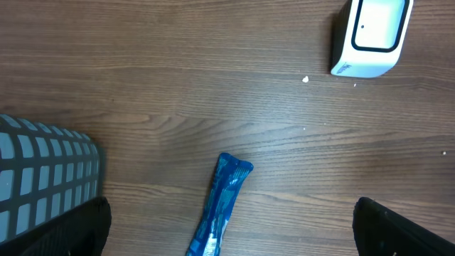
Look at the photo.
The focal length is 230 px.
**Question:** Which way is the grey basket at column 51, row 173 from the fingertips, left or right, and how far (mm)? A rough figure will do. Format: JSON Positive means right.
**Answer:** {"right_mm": -198}

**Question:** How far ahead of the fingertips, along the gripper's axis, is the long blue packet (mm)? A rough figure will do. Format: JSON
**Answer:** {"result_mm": 238}

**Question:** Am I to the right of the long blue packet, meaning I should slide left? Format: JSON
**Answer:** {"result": false}

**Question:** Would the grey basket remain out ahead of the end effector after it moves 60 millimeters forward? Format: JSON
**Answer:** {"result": true}

